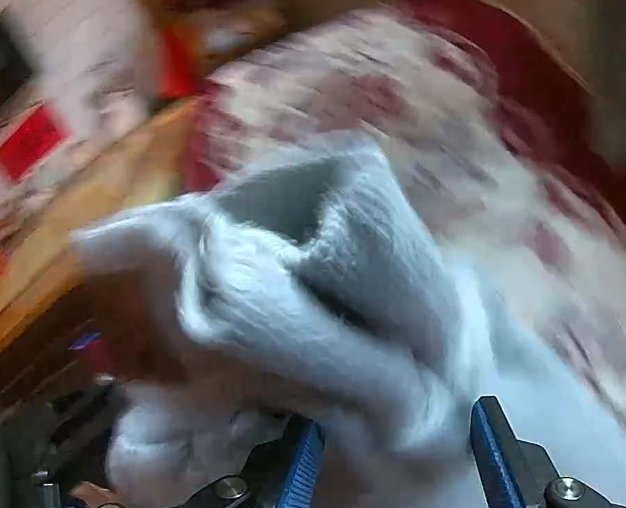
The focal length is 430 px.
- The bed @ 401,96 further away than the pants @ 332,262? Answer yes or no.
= Yes.
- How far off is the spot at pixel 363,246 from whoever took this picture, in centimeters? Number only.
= 9.5
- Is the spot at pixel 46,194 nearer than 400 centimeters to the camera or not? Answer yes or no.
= Yes.
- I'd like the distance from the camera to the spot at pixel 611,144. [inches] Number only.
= 12.8
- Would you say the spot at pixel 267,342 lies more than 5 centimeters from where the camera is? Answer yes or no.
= Yes.
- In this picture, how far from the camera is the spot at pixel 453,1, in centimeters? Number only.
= 56.5
